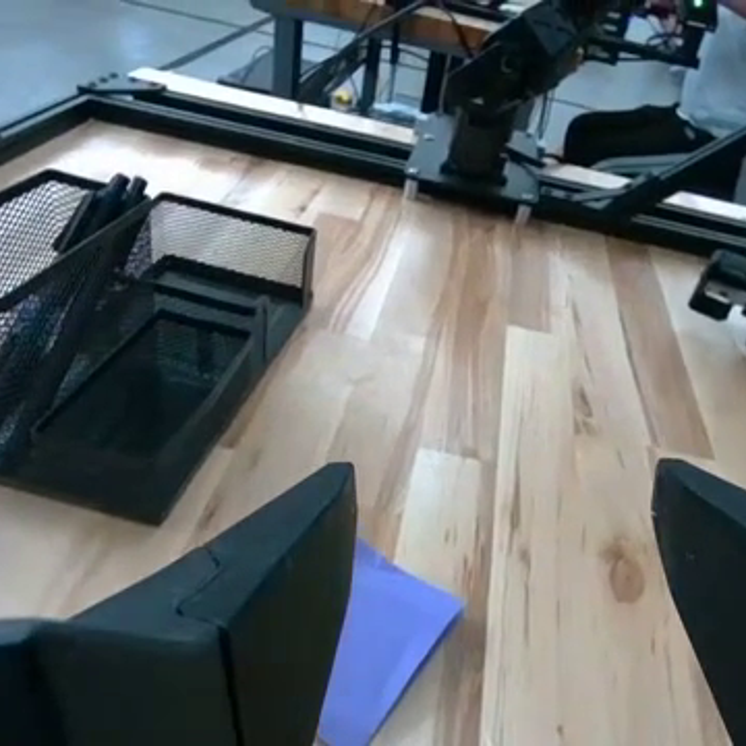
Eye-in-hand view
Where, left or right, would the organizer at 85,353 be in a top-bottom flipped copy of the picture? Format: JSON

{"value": "left"}

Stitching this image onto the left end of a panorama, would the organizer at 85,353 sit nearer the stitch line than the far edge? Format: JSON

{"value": "no"}

